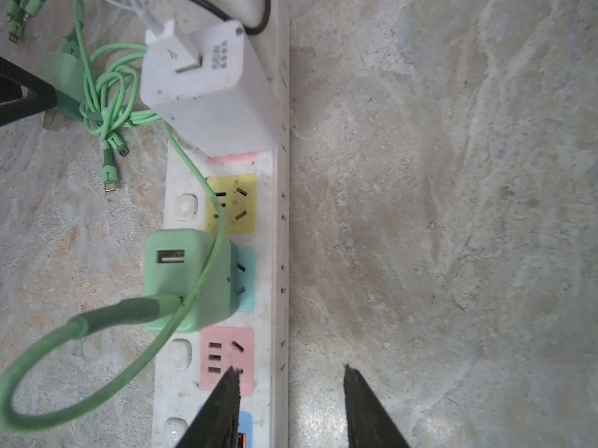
Pixel 447,349 is at a depth of 14.1 cm.
Relative to the camera, pixel 390,390 sits at a depth of 14.4 cm.
By my estimate, pixel 326,47 is 18.9 cm from the camera.
Measured in 3D, the distance from pixel 315,140 to pixel 110,410 is 24.8 cm.
